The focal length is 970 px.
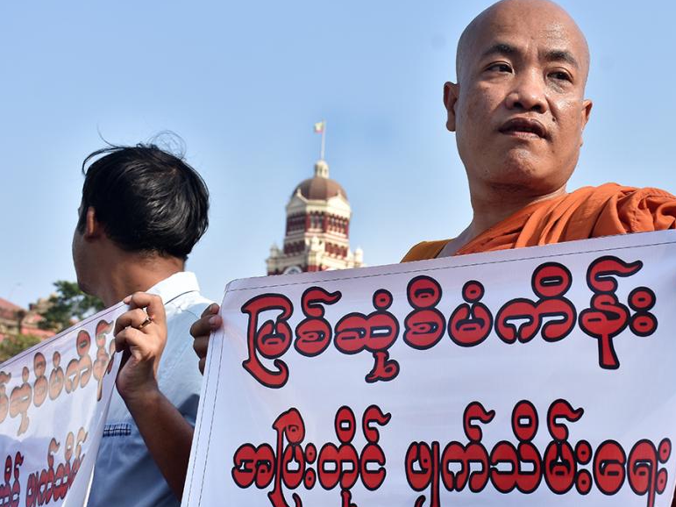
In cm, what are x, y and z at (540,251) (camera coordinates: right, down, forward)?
(38, 0, 182)

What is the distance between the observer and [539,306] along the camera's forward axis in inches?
70.4

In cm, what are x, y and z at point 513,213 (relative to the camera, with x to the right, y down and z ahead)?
(41, -9, 227)

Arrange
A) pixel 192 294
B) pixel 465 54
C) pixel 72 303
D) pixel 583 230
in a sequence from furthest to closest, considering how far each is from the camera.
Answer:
pixel 72 303 → pixel 192 294 → pixel 465 54 → pixel 583 230

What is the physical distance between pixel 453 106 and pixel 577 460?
1206 millimetres

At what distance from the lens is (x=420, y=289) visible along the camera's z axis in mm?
1953

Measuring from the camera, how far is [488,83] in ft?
7.23

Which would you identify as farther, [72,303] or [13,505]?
[72,303]

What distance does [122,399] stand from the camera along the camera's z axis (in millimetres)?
2422

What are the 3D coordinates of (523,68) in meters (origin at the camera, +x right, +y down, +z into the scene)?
(0.42, -0.42, 2.19)

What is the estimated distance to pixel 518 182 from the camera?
86.5 inches

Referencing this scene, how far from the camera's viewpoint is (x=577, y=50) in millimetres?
2218

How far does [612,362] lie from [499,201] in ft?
2.35

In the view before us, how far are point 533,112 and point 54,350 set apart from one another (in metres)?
1.46

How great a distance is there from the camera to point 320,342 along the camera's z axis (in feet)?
6.74

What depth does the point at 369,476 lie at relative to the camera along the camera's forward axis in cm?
186

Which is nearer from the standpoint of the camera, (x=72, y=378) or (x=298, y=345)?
(x=298, y=345)

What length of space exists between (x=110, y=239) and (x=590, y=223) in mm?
1472

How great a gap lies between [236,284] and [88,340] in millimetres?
532

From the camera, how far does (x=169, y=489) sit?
2.42 meters

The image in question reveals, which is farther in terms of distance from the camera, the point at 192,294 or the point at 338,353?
the point at 192,294

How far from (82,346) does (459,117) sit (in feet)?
3.74

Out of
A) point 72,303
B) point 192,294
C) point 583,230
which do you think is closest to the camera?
point 583,230
